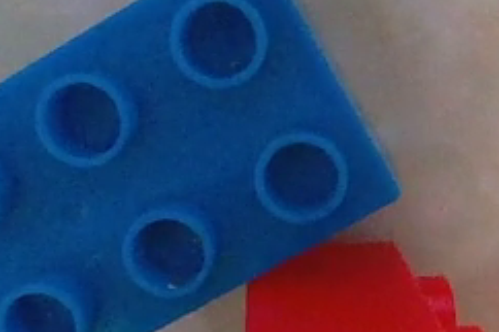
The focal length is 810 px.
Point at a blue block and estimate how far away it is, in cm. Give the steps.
Location: (184, 147)
Edge pixels: (4, 84), (149, 330)
Span in the image = √((149 - 4)² + (330 - 84)²) = 286 px
True span ≈ 3.1 cm
Depth = focal length · true span / span in the image = 810 · 3.1 / 286 = 8.8 cm
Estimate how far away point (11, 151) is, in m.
0.085
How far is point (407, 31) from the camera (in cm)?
10.3
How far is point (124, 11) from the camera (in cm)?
8.3
